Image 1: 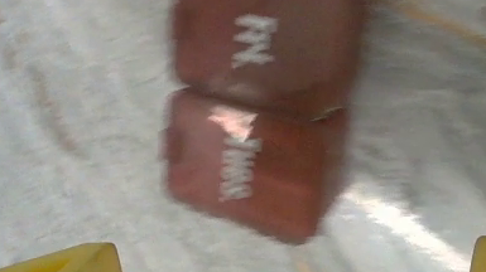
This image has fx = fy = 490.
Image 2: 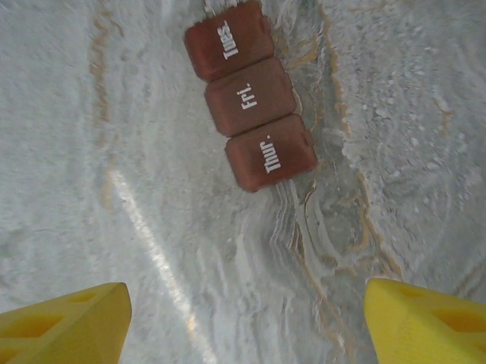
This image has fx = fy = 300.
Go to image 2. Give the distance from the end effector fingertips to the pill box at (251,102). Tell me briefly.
The gap from the gripper tips to the pill box at (251,102) is around 8.7cm.
